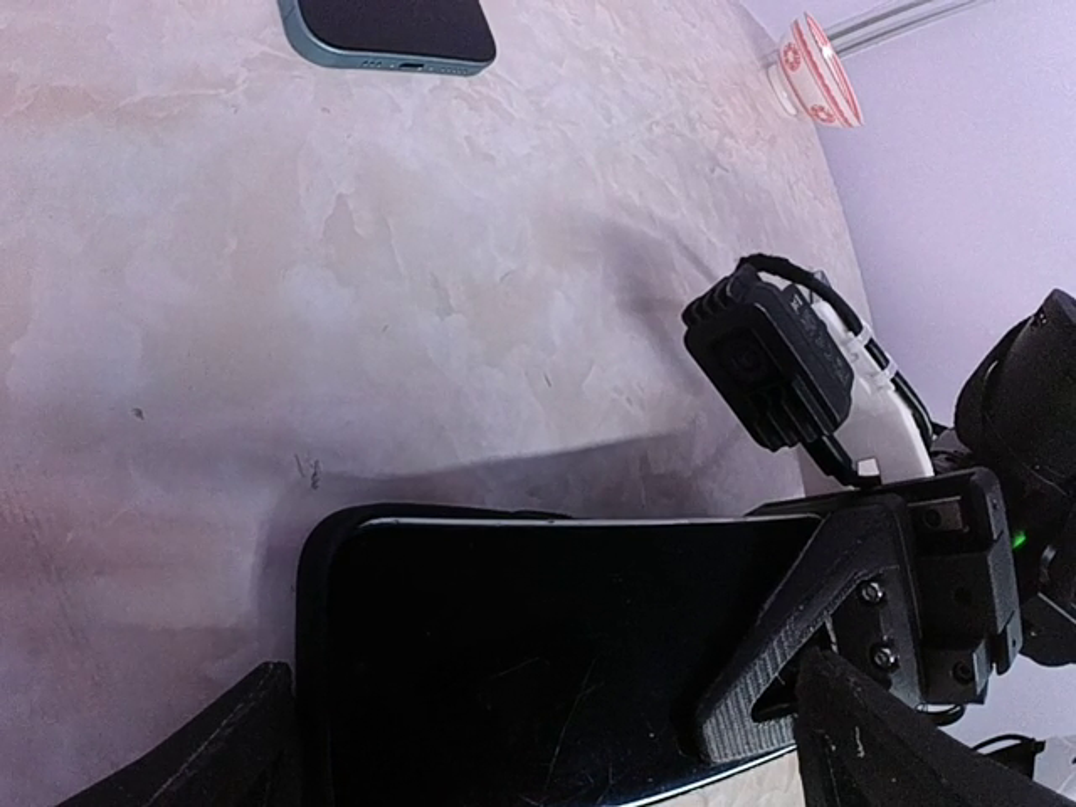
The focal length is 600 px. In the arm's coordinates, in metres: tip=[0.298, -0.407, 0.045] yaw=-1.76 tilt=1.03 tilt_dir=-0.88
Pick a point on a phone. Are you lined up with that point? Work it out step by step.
Phone: at (443, 37)
Spot straight below the gripper: (486, 686)
Error right in the image: about -0.011 m
Error up in the image: about 0.167 m
Image right, in the arm's axes = (cos(yaw), sin(yaw)) = (cos(-1.76), sin(-1.76)) = (-0.188, -0.982)
Image up, in the arm's axes = (-sin(yaw), cos(yaw)) = (0.982, -0.188)
Move = error right * image right + error up * image up = -0.011 * (-0.188, -0.982) + 0.167 * (0.982, -0.188) = (0.166, -0.021) m
Target = tip + move = (0.298, -0.407) + (0.166, -0.021) = (0.464, -0.428) m
Distance to move = sqrt(0.166^2 + (-0.021)^2) = 0.167 m
Lined up (within 0.02 m)? 0.167 >= 0.02, so no
